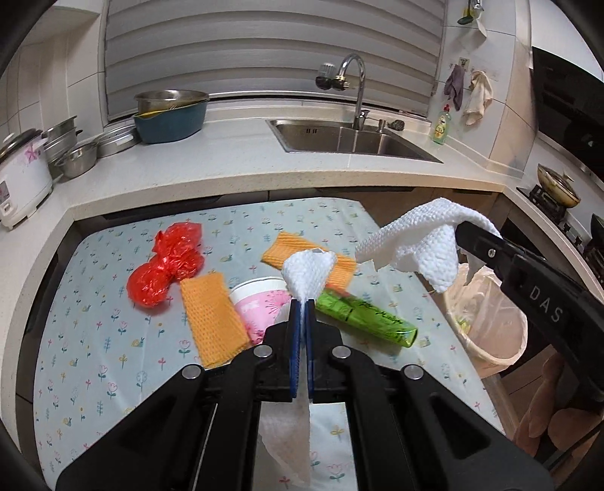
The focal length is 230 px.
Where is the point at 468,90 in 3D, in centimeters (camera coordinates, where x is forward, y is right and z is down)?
(74.0, 82.8, -77.2)

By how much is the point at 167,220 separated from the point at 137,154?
0.333m

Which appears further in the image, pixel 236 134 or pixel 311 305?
pixel 236 134

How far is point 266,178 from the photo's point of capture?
455mm

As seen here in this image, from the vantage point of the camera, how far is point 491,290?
0.410 m

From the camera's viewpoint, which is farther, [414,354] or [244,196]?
[244,196]

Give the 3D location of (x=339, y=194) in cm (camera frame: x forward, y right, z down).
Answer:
(53.8, 8.8, -12.0)

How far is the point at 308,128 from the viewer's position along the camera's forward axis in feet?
2.881

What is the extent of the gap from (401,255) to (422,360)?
0.190m

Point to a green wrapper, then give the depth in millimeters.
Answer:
[366,315], 258 millimeters

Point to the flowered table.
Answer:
[94, 340]

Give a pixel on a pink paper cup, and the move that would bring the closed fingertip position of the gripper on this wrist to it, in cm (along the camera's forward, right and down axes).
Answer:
[256,302], offset (12.2, -5.1, 2.9)

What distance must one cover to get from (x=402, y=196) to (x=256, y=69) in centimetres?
76.9

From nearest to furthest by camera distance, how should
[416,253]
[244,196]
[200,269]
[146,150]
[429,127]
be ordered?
[416,253]
[200,269]
[244,196]
[146,150]
[429,127]

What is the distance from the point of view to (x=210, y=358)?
0.222 metres

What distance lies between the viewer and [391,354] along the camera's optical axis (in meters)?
0.254

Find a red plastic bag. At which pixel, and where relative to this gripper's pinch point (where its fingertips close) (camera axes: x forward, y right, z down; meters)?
(166,264), offset (0.159, -0.194, -0.007)

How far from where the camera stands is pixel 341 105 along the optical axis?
91.9 centimetres

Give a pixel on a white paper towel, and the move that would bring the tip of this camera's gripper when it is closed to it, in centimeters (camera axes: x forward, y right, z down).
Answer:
[307,270], offset (1.4, 0.3, -1.9)

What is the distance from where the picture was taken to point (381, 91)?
943mm

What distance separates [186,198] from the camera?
42.7 centimetres

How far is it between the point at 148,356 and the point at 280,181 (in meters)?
0.397
